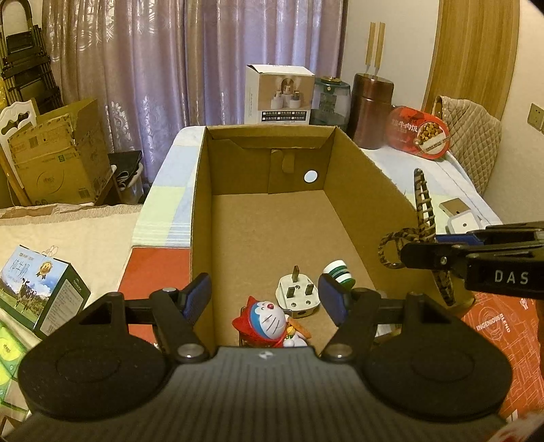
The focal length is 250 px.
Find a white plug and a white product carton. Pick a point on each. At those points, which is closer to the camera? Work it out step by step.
White plug: pixel (299, 295), depth ~ 27.1 cm
White product carton: pixel (281, 95), depth ~ 51.2 cm
Depths: 27.1 < 51.2
Closer to the camera: white plug
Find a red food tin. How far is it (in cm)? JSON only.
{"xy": [420, 131], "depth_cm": 59.4}
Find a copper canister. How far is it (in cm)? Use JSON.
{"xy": [372, 111], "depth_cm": 56.6}
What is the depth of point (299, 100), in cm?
53.0
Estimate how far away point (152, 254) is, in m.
0.33
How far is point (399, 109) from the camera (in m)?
0.60
